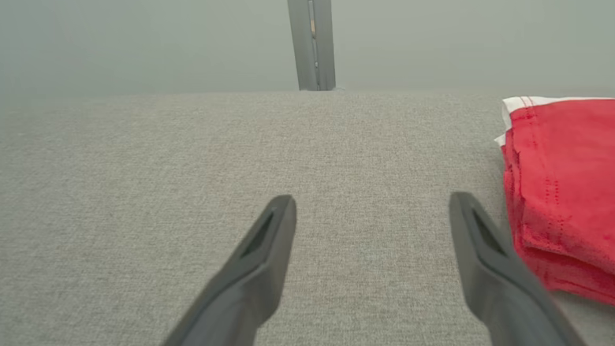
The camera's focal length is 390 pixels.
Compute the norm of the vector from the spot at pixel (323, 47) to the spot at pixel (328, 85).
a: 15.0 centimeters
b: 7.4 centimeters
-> b
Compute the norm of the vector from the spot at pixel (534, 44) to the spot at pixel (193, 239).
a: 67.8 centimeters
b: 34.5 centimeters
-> a
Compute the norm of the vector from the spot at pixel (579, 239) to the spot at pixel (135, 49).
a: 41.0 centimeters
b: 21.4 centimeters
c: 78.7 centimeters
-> c
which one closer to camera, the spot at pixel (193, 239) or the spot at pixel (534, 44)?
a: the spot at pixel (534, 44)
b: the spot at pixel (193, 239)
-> b
